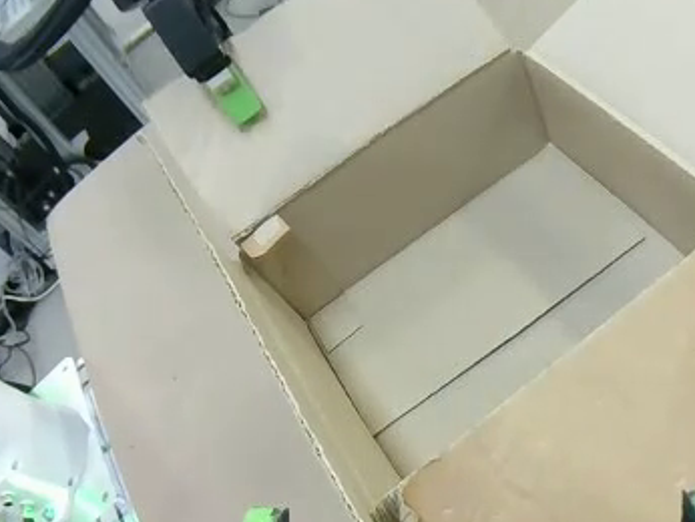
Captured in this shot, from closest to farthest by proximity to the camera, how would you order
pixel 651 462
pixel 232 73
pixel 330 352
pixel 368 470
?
pixel 651 462 → pixel 368 470 → pixel 232 73 → pixel 330 352

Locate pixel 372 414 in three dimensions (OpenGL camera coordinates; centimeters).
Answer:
(1.6, -10.6, -49.2)

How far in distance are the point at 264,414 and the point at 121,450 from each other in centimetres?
14.7

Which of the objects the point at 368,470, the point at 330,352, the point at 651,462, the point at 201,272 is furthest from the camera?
the point at 201,272

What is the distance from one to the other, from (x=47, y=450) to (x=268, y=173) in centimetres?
45.0

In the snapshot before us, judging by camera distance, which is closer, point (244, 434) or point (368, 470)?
point (368, 470)

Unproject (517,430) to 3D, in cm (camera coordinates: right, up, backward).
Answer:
(6.9, -7.0, -28.7)

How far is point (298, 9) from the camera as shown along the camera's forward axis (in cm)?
50.4

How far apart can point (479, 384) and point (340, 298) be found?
0.473ft

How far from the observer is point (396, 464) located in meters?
0.462

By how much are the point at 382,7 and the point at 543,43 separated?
0.117 meters

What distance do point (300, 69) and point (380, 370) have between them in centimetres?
22.0

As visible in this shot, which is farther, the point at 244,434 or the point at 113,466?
the point at 113,466

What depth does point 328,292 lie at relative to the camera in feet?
1.839

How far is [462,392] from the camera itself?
47.2 centimetres

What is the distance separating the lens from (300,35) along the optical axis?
50.2 centimetres

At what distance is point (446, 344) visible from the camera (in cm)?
49.7

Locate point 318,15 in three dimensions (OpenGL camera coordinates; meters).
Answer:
(-0.024, 0.176, -0.503)

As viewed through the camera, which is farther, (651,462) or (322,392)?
(322,392)

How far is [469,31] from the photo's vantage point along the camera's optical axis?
0.490 m

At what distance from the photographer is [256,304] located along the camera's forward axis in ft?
1.385

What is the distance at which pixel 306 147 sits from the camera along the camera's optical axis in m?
0.493

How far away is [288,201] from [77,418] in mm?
467
